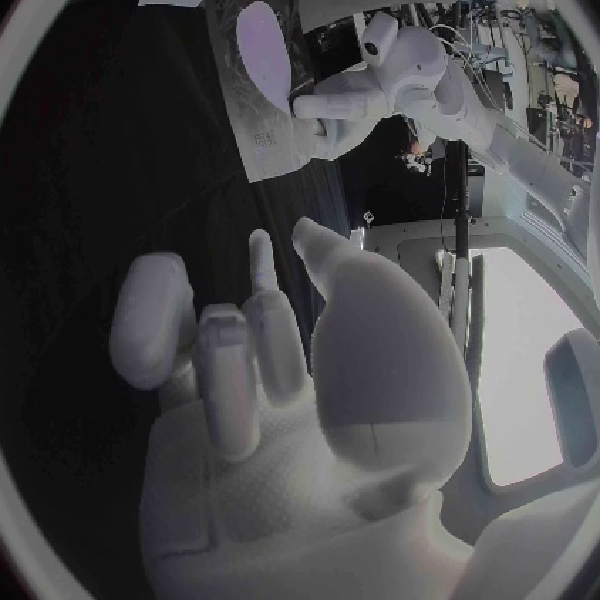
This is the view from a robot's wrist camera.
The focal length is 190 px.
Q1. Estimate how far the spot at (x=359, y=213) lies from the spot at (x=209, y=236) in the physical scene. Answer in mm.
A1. Approximately 2775 mm

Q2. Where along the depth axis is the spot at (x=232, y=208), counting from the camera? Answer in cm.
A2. Approximately 75.5 cm

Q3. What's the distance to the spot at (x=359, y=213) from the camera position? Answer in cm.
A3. Approximately 290.9 cm

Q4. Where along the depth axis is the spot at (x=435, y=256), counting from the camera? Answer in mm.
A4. Approximately 1944 mm

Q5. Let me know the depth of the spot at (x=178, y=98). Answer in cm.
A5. Approximately 43.5 cm

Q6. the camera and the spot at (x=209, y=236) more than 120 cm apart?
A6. No

